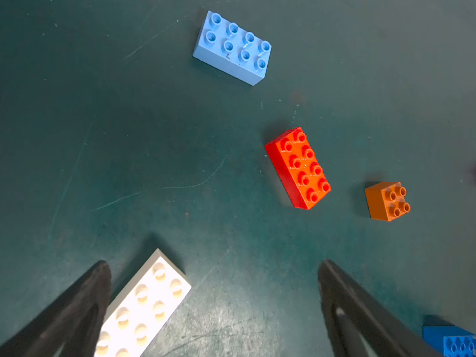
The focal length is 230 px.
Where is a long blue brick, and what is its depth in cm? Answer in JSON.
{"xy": [229, 47], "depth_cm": 18.6}
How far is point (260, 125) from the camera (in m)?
0.21
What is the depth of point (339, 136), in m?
0.24
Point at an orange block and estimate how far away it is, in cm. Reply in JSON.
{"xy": [385, 195], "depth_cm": 22.8}
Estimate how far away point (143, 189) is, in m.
0.17
